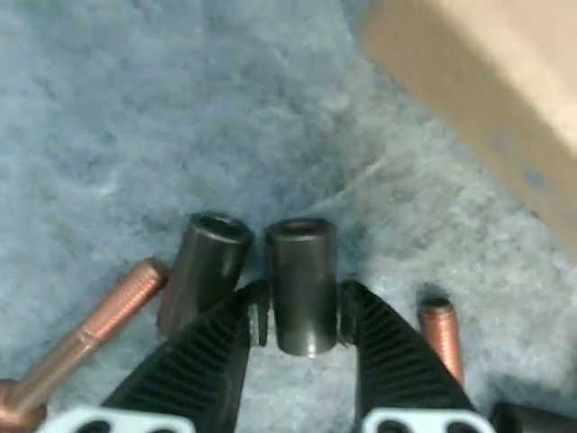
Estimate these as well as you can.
The longest measurement of the black sleeve at column 300, row 266 is around 0.038 meters.
Of the black sleeve at column 300, row 266 and the cardboard box at column 469, row 99, the lower depth value goes to the cardboard box.
The segment joining the cardboard box at column 469, row 99 and the black sleeve at column 300, row 266 has a length of 0.055 meters.
The bolt at column 90, row 329 appears at a camera distance of 0.119 meters.
The real width of the black sleeve at column 300, row 266 is roughly 0.018 meters.
